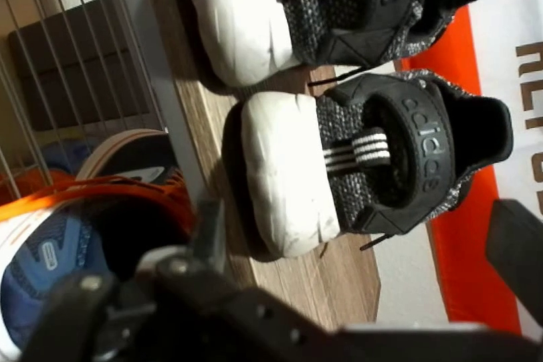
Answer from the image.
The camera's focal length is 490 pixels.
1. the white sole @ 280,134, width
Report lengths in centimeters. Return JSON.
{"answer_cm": 3.4}
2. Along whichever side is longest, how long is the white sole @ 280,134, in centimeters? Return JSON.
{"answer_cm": 7.8}
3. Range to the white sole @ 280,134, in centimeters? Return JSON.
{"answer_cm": 21.4}
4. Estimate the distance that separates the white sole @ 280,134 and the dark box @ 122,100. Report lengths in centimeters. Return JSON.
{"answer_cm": 69.5}
